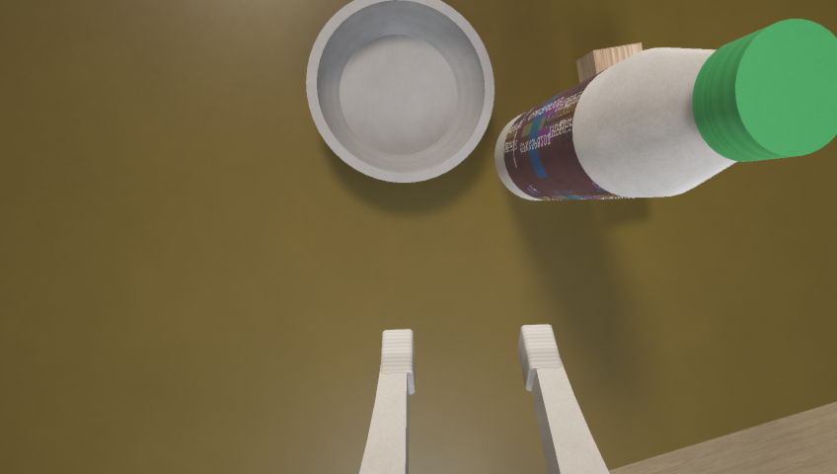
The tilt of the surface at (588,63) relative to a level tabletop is 90°.
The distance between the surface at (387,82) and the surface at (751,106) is 16.2 centimeters.
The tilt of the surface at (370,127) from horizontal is 0°.
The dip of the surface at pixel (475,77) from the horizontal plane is 61°.
